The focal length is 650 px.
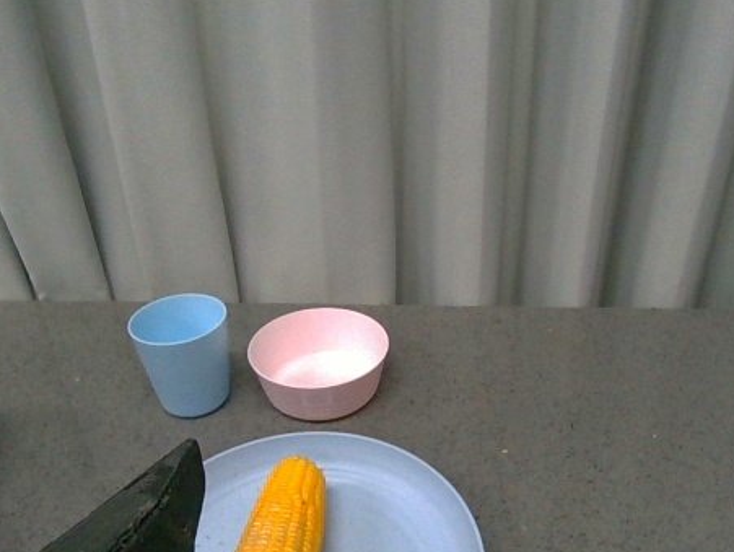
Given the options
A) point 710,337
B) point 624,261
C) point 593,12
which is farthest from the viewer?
point 624,261

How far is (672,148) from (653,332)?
181 millimetres

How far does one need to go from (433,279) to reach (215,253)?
23.3 centimetres

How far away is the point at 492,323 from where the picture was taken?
66.0cm

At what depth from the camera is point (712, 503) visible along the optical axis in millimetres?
432

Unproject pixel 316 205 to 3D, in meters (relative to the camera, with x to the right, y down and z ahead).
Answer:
(-0.049, -0.069, 0.652)

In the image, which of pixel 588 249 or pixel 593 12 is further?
pixel 588 249

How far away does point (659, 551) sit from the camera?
0.401m

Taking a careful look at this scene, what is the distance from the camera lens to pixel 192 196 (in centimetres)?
65.8

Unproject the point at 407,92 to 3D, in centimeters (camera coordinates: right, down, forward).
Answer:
(3.9, -17.4, 62.3)

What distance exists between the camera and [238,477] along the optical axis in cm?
45.8

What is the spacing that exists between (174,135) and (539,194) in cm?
36.4

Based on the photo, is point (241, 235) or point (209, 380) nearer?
point (209, 380)

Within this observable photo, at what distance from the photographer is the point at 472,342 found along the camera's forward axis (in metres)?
0.630

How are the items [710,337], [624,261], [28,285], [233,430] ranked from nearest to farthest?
[233,430]
[710,337]
[624,261]
[28,285]

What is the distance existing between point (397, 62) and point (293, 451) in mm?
365

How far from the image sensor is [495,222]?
0.664 m

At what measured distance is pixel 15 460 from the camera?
1.680ft

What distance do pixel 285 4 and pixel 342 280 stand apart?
10.69 inches

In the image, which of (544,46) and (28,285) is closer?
(544,46)

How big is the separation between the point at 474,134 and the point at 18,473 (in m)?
0.478

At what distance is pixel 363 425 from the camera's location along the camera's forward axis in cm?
52.6

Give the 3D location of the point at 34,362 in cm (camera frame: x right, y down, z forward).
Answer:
(-31.6, 8.3, 62.9)
